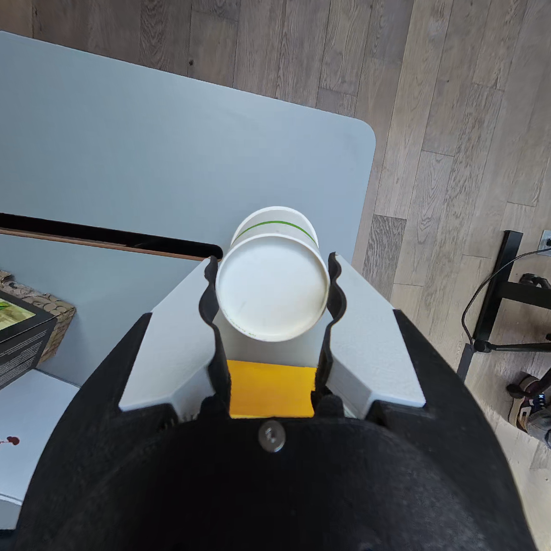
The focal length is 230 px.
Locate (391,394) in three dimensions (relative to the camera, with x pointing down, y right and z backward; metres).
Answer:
(0.032, 0.031, -0.062)

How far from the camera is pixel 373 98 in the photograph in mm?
955

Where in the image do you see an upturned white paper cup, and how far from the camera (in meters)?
(271, 286), 0.122 meters

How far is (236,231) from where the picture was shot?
23.3 centimetres

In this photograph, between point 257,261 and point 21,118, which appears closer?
point 257,261

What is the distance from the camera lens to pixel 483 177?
1.08m

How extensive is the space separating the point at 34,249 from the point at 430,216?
51.54 inches

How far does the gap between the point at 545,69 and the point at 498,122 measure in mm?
299

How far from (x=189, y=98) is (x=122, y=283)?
0.20 meters

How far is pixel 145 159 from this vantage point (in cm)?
23.4

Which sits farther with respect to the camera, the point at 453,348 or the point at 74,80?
the point at 453,348

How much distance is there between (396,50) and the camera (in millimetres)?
934

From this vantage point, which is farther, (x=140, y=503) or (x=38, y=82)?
(x=38, y=82)

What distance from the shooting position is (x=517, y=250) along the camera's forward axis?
114.6 centimetres

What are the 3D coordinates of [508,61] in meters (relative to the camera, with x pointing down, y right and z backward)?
(-0.925, 1.006, -0.999)

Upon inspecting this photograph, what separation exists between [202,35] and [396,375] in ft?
4.01

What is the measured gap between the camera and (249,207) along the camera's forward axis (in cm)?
25.4

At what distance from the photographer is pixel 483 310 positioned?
1.18 meters
